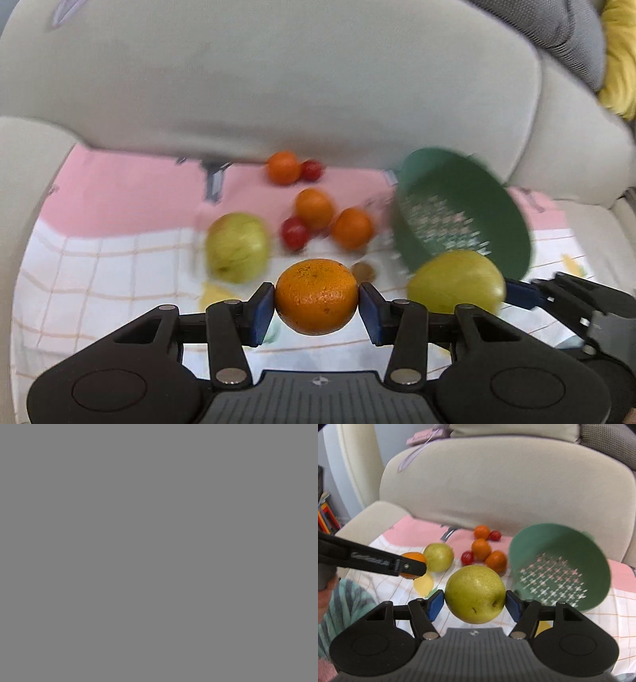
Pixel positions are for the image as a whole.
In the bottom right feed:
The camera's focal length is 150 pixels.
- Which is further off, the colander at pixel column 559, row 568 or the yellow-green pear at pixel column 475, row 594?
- The colander is the more distant one.
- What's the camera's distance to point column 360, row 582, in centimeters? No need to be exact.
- Approximately 30 centimeters.
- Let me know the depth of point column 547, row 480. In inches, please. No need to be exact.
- About 12 inches.
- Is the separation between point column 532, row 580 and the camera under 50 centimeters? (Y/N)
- Y
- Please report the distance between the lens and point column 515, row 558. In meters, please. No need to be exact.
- Roughly 0.27 meters.
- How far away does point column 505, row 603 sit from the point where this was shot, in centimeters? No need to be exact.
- Somewhere near 13 centimeters.
